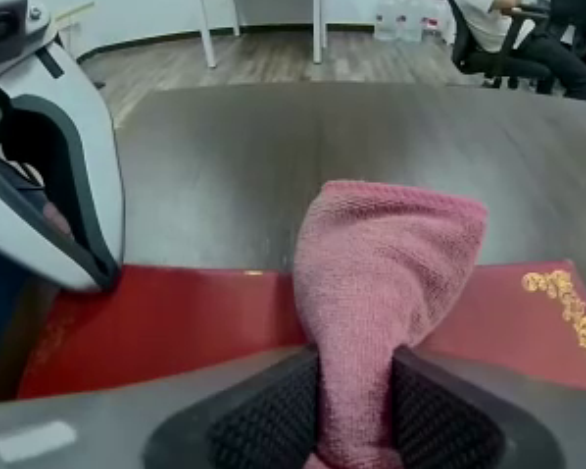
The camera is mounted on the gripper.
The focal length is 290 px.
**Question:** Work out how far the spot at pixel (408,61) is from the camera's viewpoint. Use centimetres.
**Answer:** 206.6 cm

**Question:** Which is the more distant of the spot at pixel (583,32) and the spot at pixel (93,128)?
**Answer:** the spot at pixel (583,32)

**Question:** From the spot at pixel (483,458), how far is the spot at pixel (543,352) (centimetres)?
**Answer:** 7.9 cm

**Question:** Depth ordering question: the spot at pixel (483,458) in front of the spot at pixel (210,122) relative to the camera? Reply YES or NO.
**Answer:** YES

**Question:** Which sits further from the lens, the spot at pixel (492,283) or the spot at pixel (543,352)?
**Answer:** the spot at pixel (492,283)

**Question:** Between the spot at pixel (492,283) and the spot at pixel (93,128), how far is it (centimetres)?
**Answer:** 20.6 cm

